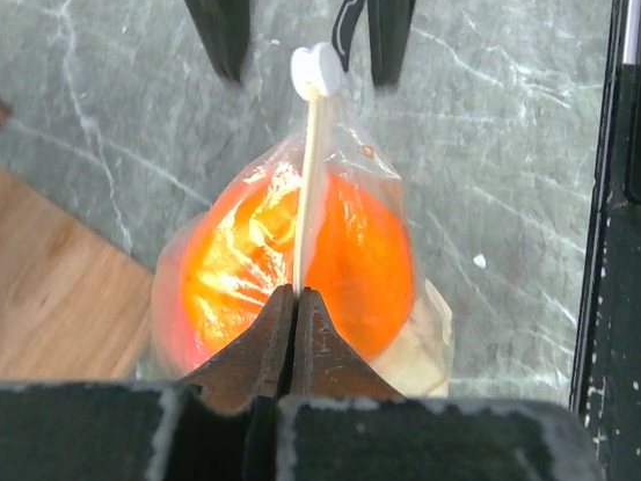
<question>I'd like the distance from the camera to point (x=144, y=215).</question>
<answer>Roughly 42.1 centimeters.</answer>
<question>I'd like the distance from the camera to point (x=554, y=232).</question>
<answer>Roughly 36.8 centimeters.</answer>
<question>I'd like the distance from the camera to point (x=473, y=151).</question>
<answer>Roughly 39.5 centimeters.</answer>
<question>I'd like the distance from the camera to point (x=508, y=96).</question>
<answer>Roughly 40.4 centimeters.</answer>
<question>I'd like the distance from the camera to point (x=613, y=468).</question>
<answer>Roughly 31.8 centimeters.</answer>
<question>I'd like the distance from the camera to point (x=452, y=43).</question>
<answer>Roughly 42.5 centimeters.</answer>
<question>Depth of point (x=326, y=328) from the viewer?</question>
<answer>Roughly 10.8 centimeters.</answer>
<question>what is distance between point (x=452, y=43) and point (x=144, y=215)</question>
<answer>Roughly 29.9 centimeters.</answer>
